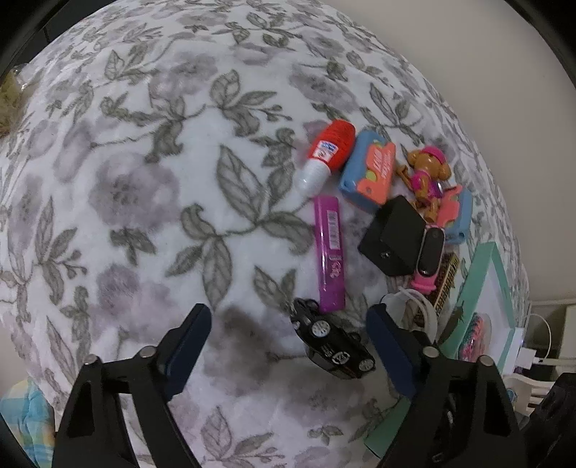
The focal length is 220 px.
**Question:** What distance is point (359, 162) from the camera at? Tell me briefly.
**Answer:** Maybe 6.0 in.

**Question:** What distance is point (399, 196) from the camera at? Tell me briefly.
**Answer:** Maybe 6.0 in.

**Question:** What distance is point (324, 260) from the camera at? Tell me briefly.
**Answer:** Maybe 5.6 in.

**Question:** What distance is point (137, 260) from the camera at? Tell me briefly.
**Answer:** Maybe 4.6 in.

